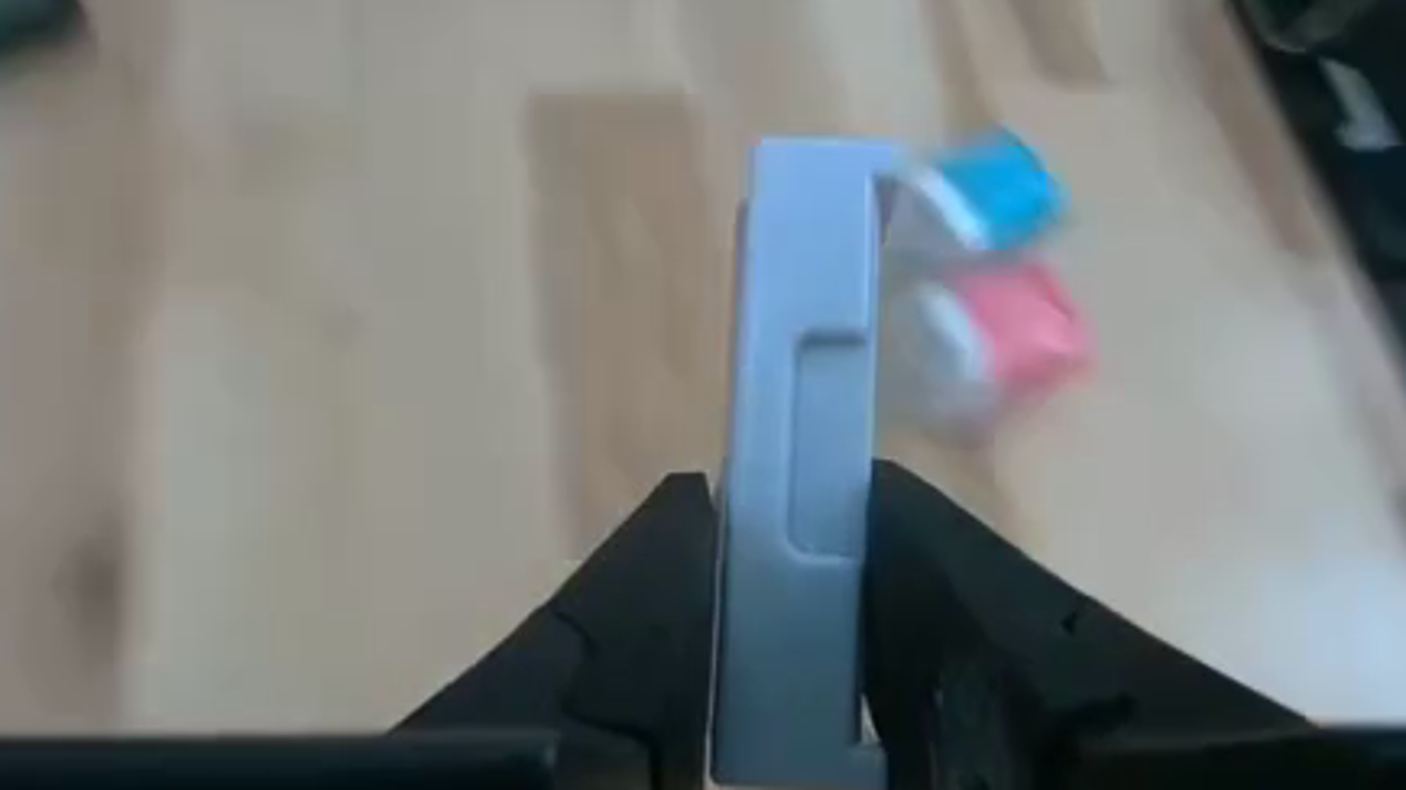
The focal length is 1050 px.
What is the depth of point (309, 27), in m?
0.276
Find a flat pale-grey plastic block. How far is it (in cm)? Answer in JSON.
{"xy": [805, 428], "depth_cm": 9.7}
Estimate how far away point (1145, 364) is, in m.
0.274
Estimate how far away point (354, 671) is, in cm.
20.9
